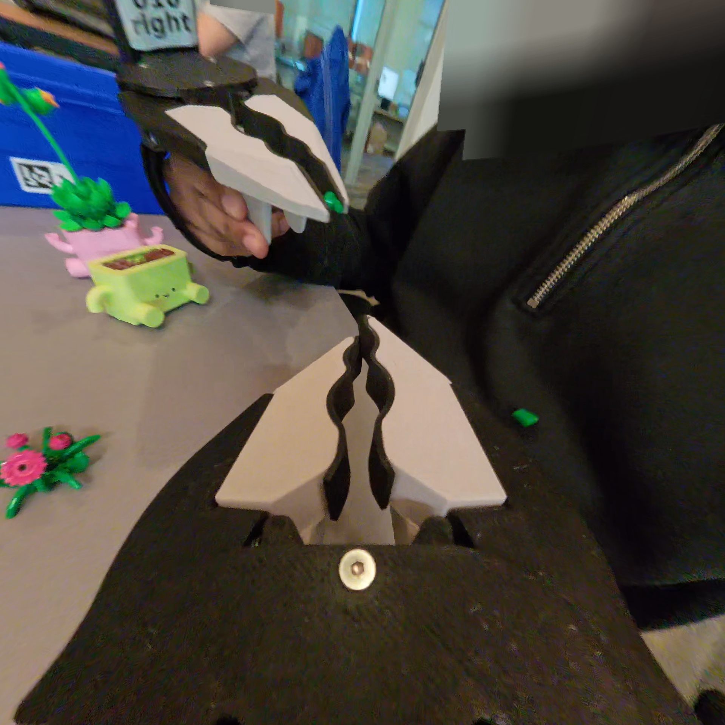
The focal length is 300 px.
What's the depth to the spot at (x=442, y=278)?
10.6in.
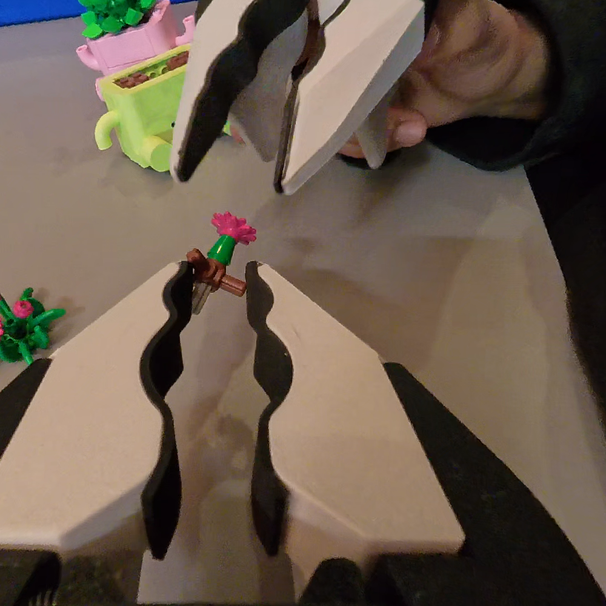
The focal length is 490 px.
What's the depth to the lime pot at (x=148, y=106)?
9.7in.
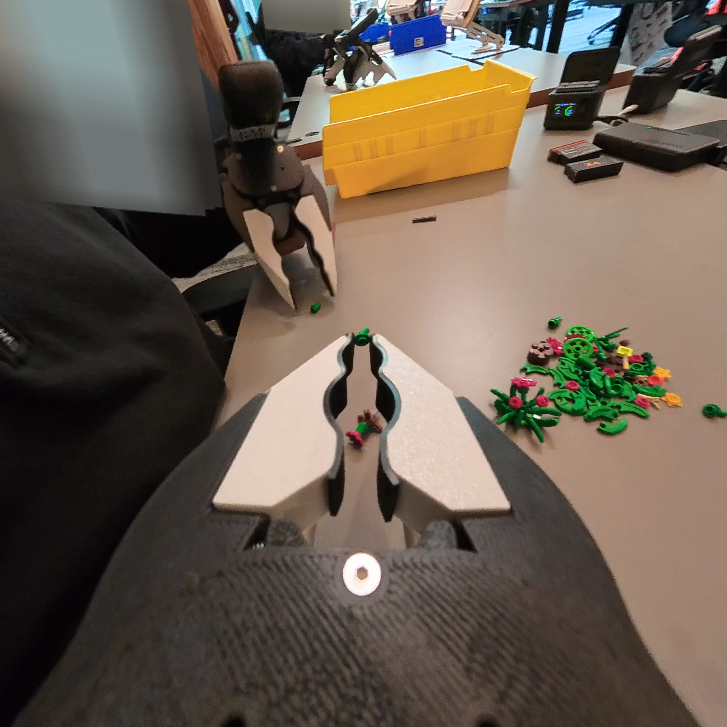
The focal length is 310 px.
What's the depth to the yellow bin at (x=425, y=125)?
16.4in.
